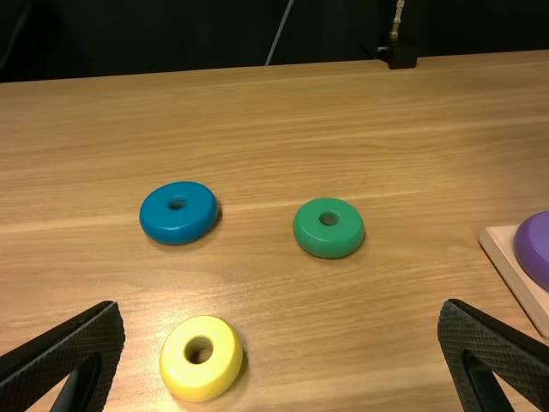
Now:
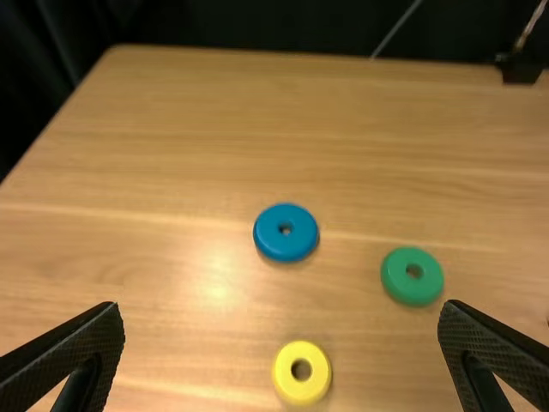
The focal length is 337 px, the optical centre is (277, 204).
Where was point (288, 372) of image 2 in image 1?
[181, 356]
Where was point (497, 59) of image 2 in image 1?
[378, 50]
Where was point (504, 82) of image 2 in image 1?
[390, 69]
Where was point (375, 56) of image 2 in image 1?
[269, 63]
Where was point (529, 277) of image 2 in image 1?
[451, 209]
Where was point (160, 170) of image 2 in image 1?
[32, 181]
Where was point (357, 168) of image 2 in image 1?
[259, 147]
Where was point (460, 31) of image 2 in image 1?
[341, 32]
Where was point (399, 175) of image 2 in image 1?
[303, 146]
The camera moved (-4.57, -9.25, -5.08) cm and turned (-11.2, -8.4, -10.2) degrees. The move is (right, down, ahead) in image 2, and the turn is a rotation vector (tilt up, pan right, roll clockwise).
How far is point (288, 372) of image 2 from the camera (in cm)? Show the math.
In image 1: (181, 356)
Lens distortion: small
Without the rotation = (181, 356) rotated by (11.2, 8.4, 10.2) degrees = (219, 266)
Parallax in y = 266 - 372 = -106 px
Pixels from centre = 266 - 204 = 62 px
Depth = (focal length * move down - pixels from centre * move ahead) / parallax = (337 * (-9.25) - 62 * (-5.08)) / (-106) = (-3117.25 - (-314.96)) / (-106) = -2802.29 / (-106) = 26.4 cm
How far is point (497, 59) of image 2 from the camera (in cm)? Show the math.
In image 1: (378, 50)
Lens distortion: small
Without the rotation = (378, 50) rotated by (11.2, 8.4, 10.2) degrees = (489, -23)
Parallax in y = -23 - 59 = -82 px
Pixels from centre = -23 - 204 = -227 px
Depth = (focal length * move down - pixels from centre * move ahead) / parallax = (337 * (-9.25) - (-227) * (-5.08)) / (-82) = (-3117.25 - 1153.16) / (-82) = -4270.41 / (-82) = 52.1 cm
